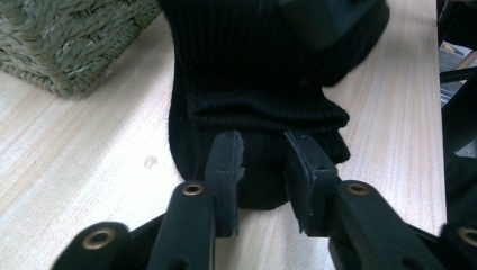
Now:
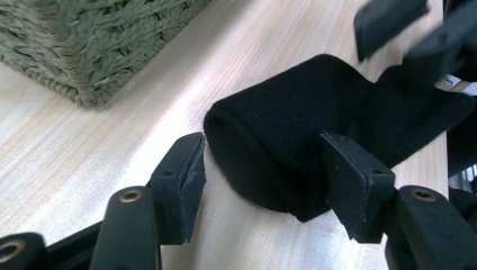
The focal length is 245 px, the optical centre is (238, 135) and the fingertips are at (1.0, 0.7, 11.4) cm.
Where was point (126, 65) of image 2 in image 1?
[99, 52]
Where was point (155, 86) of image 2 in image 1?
[132, 71]
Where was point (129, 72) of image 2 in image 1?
[104, 59]
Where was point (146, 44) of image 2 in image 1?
[118, 30]
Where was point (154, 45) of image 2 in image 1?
[128, 31]
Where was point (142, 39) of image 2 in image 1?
[113, 26]
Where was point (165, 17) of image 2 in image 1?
[135, 2]
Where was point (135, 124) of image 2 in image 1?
[114, 109]
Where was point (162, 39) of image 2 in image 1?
[136, 26]
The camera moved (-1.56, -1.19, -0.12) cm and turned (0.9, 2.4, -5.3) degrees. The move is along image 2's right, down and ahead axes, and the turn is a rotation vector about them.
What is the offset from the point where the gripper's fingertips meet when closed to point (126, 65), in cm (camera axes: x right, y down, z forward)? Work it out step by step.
Match in image 1: (99, 52)
Lens distortion: small
With the camera's turn undone = (99, 52) rotated by (-0.9, -2.4, 5.3) degrees = (94, 41)
Shift in x = 94 - 126 = -32 px
Pixels from centre = 94 - 238 = -144 px
Depth = (focal length × move right - pixels from centre × move ahead) / shift = (245 × (-1.56) - (-144) × (-0.12)) / (-32) = (-382.2 - 17.28) / (-32) = -399.48 / (-32) = 12.5 cm
Right of the camera = (x - centre x) × depth / focal length = (126 - 238) × 12.5 / 245 = -5.7 cm
Down from the camera = (y - centre y) × depth / focal length = (65 - 135) × 12.5 / 245 = -3.6 cm
Offset = (right, down, depth) - fingertips = (-5.7, -3.6, 12.5) - (1.0, 0.7, 11.4) = (-6.7, -4.3, 1.1) cm
Between the fingers? no
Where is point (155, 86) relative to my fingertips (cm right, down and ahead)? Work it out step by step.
Match in image 1: (132, 71)
Lens distortion: small
With the camera's turn undone = (132, 71) rotated by (-0.9, -2.4, 5.3) degrees = (126, 64)
Shift in x = 126 - 155 = -29 px
Pixels from centre = 126 - 238 = -112 px
Depth = (focal length × move right - pixels from centre × move ahead) / shift = (245 × (-1.56) - (-112) × (-0.12)) / (-29) = (-382.2 - 13.44) / (-29) = -395.64 / (-29) = 13.6 cm
Right of the camera = (x - centre x) × depth / focal length = (155 - 238) × 13.6 / 245 = -4.6 cm
Down from the camera = (y - centre y) × depth / focal length = (86 - 135) × 13.6 / 245 = -2.7 cm
Offset = (right, down, depth) - fingertips = (-4.6, -2.7, 13.6) - (1.0, 0.7, 11.4) = (-5.6, -3.4, 2.2) cm
Between the fingers? no
